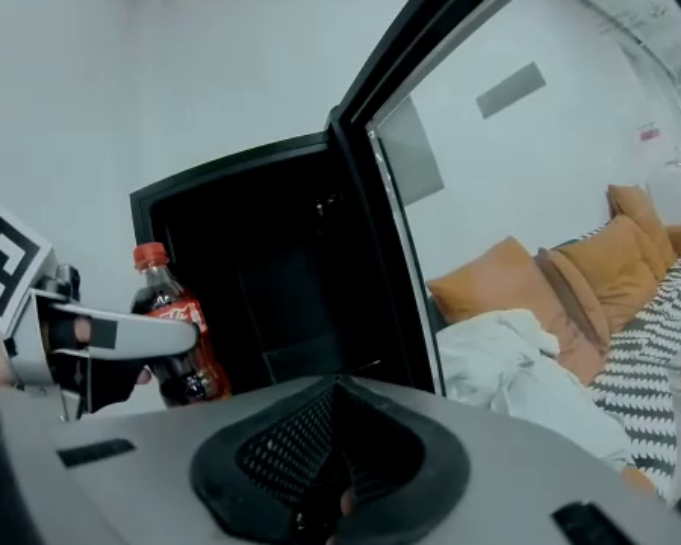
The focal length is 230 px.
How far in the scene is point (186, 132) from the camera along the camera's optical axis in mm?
588

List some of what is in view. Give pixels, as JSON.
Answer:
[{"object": "glass door", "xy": [569, 174]}]

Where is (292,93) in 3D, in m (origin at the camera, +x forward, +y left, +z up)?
(0.624, 0.155, 0.584)

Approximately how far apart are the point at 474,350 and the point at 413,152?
0.40 m

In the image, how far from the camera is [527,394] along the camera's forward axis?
0.25m

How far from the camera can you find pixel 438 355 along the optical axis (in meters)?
0.28

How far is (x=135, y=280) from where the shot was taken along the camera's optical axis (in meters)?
0.54

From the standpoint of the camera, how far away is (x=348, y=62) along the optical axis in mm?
634

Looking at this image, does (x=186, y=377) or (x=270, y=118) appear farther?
(x=270, y=118)

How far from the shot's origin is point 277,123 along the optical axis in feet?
2.04

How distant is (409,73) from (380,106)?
54 mm

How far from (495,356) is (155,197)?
27.00 inches

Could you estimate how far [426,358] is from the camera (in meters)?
0.28

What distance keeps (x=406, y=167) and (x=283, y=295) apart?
1.275 feet

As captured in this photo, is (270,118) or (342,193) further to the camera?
(270,118)

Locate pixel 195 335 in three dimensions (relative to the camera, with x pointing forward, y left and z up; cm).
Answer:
(15.6, 11.1, -4.8)

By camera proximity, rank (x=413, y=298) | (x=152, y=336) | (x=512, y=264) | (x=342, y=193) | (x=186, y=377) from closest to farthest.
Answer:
(x=152, y=336), (x=186, y=377), (x=413, y=298), (x=342, y=193), (x=512, y=264)

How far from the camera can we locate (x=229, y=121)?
0.61 m
